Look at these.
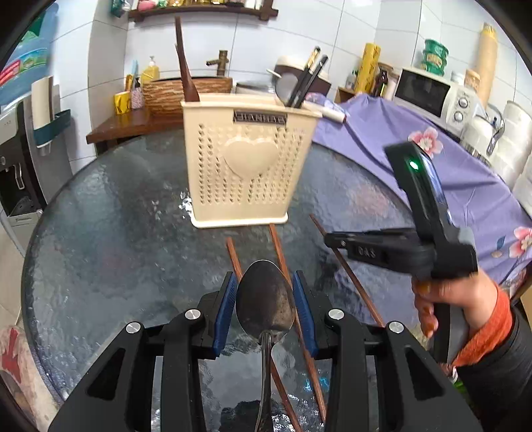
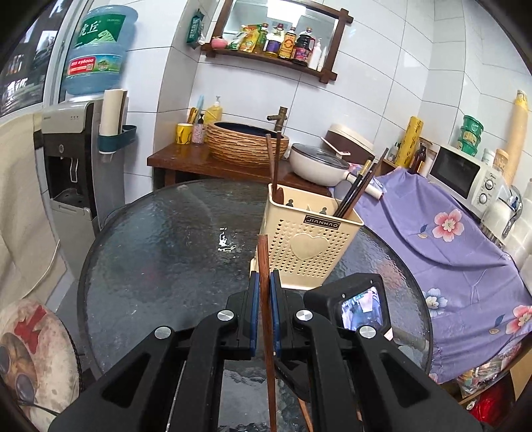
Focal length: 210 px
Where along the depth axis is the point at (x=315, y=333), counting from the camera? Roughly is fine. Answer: From where the picture was taken, the point at (x=315, y=333) is about 0.07m away.
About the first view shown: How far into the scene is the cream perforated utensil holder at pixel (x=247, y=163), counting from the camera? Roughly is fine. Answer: The z-distance from the camera to the cream perforated utensil holder at pixel (x=247, y=163) is 0.21m.
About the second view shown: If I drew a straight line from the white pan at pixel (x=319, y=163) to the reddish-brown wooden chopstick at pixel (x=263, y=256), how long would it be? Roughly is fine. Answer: A straight line from the white pan at pixel (x=319, y=163) to the reddish-brown wooden chopstick at pixel (x=263, y=256) would be 0.74m long.
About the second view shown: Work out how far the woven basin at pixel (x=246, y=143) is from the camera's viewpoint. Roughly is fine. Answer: The woven basin at pixel (x=246, y=143) has a depth from the camera of 0.74m.
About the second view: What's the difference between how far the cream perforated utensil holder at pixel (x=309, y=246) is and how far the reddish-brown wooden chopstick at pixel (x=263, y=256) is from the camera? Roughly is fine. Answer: Depth-wise, the cream perforated utensil holder at pixel (x=309, y=246) exceeds the reddish-brown wooden chopstick at pixel (x=263, y=256) by 0.17m.
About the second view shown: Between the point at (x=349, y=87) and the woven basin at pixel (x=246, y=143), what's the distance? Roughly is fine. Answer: The real-world distance between the point at (x=349, y=87) and the woven basin at pixel (x=246, y=143) is approximately 0.81m.
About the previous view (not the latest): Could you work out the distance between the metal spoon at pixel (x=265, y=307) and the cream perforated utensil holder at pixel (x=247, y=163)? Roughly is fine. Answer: As the crow flies, the metal spoon at pixel (x=265, y=307) to the cream perforated utensil holder at pixel (x=247, y=163) is 0.15m.
